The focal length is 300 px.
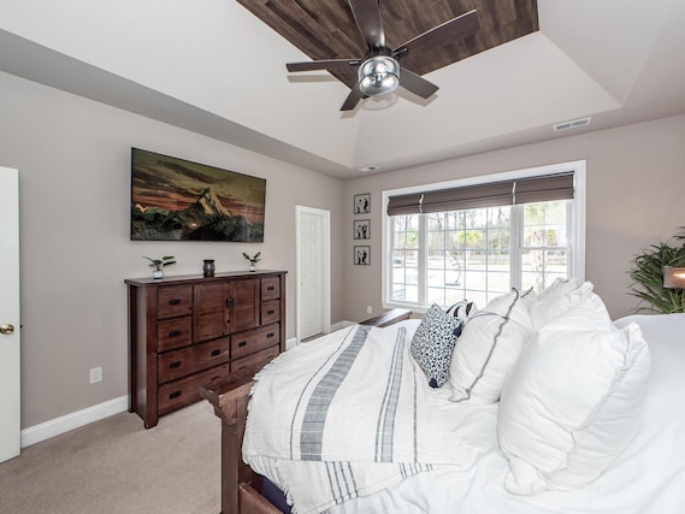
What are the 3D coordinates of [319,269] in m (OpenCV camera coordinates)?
(-0.37, 0.20, 4.89)

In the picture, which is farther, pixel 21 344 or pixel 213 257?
pixel 213 257

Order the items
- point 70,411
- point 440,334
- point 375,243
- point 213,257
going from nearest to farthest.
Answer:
point 440,334 < point 70,411 < point 213,257 < point 375,243

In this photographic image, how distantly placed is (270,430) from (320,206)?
386 cm

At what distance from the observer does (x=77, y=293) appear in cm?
245

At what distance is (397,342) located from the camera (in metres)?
1.85

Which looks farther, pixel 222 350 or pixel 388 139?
pixel 388 139

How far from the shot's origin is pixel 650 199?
9.50 feet

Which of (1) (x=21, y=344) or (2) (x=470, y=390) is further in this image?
(1) (x=21, y=344)

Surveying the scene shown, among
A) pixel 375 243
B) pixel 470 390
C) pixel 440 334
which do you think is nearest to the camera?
pixel 470 390

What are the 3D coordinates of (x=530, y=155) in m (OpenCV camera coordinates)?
(2.18, -1.17, 3.49)

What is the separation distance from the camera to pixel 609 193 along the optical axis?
308 centimetres

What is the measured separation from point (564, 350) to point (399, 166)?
3798 millimetres

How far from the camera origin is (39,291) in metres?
2.27

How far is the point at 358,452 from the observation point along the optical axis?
1017mm

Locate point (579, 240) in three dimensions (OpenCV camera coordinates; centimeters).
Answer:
(256, -18, 325)

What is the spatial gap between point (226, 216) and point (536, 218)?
12.0 feet

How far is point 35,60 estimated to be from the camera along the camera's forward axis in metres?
1.98

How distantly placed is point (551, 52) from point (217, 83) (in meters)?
2.86

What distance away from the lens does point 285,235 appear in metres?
4.22

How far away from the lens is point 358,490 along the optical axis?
1.00m

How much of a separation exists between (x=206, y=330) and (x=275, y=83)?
2412 millimetres

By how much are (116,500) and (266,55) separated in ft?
11.0
